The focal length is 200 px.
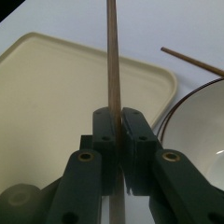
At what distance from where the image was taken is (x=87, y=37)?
37.0 centimetres

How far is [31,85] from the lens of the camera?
1.134ft

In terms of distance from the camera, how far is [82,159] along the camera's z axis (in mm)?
71

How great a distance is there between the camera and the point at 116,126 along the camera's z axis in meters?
0.111

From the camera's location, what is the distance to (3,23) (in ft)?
1.853

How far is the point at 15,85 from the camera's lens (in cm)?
36.3

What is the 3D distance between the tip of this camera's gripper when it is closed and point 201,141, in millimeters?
79

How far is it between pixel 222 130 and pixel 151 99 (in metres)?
0.101

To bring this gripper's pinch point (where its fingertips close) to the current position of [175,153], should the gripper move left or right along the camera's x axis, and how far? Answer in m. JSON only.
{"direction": "right", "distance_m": 0.022}

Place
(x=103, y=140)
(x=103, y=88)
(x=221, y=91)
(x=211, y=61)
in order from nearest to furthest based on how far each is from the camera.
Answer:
(x=103, y=140)
(x=221, y=91)
(x=211, y=61)
(x=103, y=88)

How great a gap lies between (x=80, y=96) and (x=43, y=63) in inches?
5.26

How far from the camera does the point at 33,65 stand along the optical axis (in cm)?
37.8

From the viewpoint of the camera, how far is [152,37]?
1.015 feet

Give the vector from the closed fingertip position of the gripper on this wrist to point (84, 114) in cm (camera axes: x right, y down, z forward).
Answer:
(-3.8, -0.3, 15.5)

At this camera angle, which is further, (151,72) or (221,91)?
(151,72)

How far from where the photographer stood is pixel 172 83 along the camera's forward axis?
243 mm

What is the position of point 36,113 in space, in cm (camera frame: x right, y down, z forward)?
(-11.5, 0.2, 30.1)

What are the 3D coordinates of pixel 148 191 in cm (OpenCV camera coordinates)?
(1.4, 3.2, 8.2)

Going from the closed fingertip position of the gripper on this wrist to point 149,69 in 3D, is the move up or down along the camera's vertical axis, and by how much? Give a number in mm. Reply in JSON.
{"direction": "up", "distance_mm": 62}

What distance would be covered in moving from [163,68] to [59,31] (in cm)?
26.9

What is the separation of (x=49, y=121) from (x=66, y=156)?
0.067m

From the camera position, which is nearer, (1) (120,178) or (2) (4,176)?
(1) (120,178)

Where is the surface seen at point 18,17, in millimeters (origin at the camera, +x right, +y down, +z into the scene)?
(-266, -268, 553)

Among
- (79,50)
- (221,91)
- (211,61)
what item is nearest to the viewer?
(221,91)

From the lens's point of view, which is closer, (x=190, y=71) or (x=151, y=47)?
(x=190, y=71)

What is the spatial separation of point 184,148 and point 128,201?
0.276ft

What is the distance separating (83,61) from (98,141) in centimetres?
27.3
